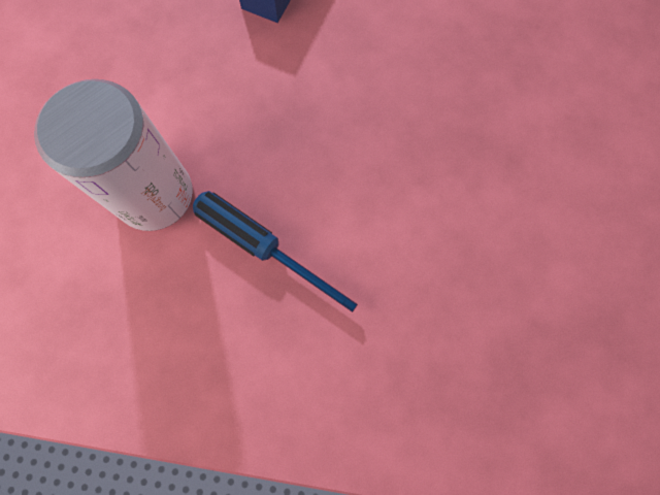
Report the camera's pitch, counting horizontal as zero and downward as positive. 76°
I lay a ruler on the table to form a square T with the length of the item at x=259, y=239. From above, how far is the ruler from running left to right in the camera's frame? 55°
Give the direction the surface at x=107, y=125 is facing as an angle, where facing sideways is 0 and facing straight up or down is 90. 90°
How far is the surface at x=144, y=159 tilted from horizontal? 90°
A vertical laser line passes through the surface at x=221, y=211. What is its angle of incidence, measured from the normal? 7°
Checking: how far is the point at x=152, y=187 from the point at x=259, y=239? 87 mm
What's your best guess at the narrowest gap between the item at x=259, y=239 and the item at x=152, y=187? 7 mm
